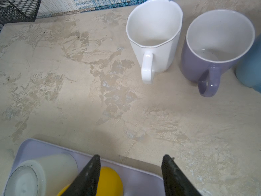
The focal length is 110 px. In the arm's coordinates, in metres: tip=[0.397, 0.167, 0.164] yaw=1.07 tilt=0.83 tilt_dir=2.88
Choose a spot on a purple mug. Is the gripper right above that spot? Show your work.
Purple mug: pixel (215, 51)
Going straight down, the gripper lands at: (148, 149)
Error right in the picture ~ 0.156 m
Error up in the picture ~ 0.182 m
Picture right, in the arm's axes = (cos(yaw), sin(yaw)) = (cos(1.07), sin(1.07)) = (0.480, 0.877)
Picture up, in the arm's axes = (-sin(yaw), cos(yaw)) = (-0.877, 0.480)
Move = error right * picture right + error up * picture up = 0.156 * (0.480, 0.877) + 0.182 * (-0.877, 0.480) = (-0.085, 0.224) m
Target = tip + move = (0.397, 0.167) + (-0.085, 0.224) = (0.312, 0.391) m
Length of the move = sqrt((-0.085)**2 + 0.224**2) = 0.240 m
Lined up (within 0.02 m)? 0.240 >= 0.02, so no
